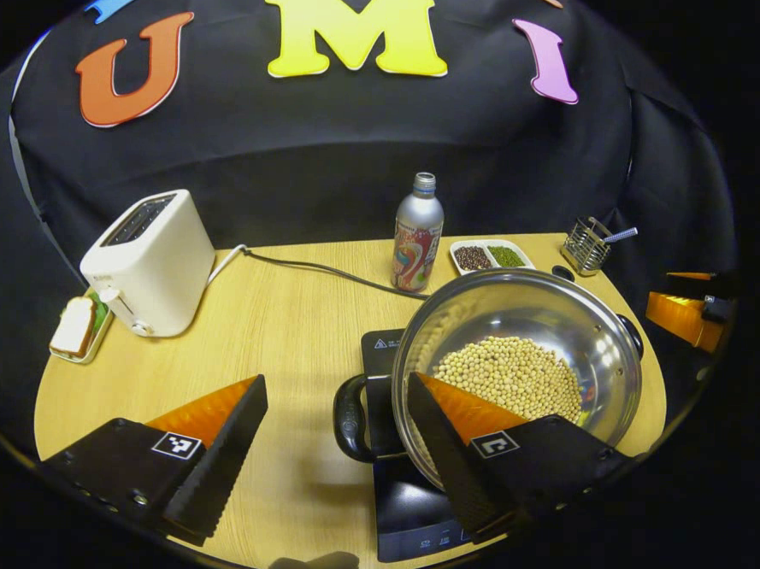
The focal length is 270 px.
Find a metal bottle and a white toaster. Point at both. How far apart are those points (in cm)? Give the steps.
Metal bottle: pixel (417, 232), depth ≈ 30.9 cm
White toaster: pixel (151, 262), depth ≈ 26.8 cm
Difference across the image ≈ 31.6 cm
Depth difference = 30.9 - 26.8 = 4.1 cm
Straight-line distance = sqrt(difference across the image^2 + depth difference^2) = sqrt(31.6^2 + 4.1^2) = 31.9 cm
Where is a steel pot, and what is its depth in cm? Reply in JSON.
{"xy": [524, 305], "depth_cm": 23.9}
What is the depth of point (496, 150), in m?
0.49
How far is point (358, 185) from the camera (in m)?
0.53
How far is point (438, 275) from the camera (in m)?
0.40
